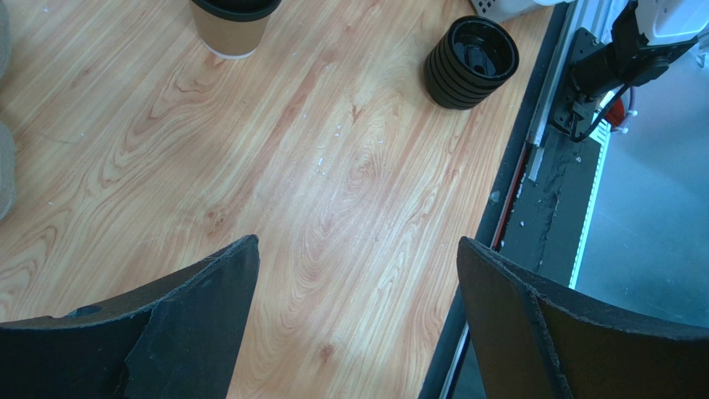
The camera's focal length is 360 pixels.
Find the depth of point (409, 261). It's about 41.1 centimeters away.
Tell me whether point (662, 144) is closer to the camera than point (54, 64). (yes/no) no
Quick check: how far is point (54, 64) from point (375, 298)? Around 38.1 centimeters.
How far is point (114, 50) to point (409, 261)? Looks like 37.0 centimeters.
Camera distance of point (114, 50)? Around 34.5 centimeters.
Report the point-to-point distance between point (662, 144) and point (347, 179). Best guess: 57.5 centimeters.
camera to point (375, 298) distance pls Maybe 38.9 centimeters.
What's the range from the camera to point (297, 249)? 37.0 centimeters from the camera.
